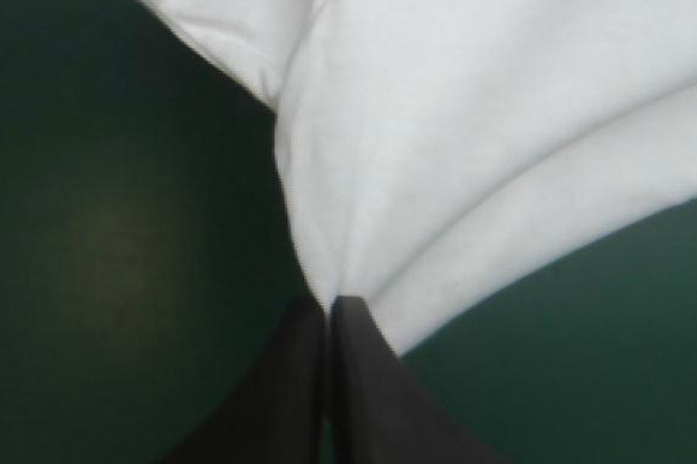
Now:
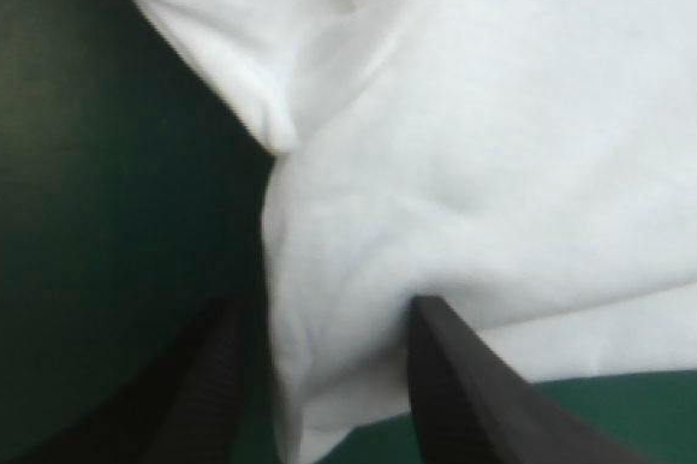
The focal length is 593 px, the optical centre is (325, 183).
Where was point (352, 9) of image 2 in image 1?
out of view
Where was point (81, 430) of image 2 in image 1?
on the gripper
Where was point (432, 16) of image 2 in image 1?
out of view
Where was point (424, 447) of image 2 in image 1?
on the gripper
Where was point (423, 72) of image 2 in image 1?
out of view
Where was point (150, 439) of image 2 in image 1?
on the gripper
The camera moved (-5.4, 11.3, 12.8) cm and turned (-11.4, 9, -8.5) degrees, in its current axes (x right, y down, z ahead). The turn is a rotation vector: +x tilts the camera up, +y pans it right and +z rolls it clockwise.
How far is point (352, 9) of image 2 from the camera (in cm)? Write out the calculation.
Match in image 1: out of view, so can't triangulate
Depth by eye ≈ 10.5 cm
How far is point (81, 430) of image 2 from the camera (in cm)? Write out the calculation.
Match in image 1: it moves with the camera, so can't triangulate
Depth by eye ≈ 7.2 cm
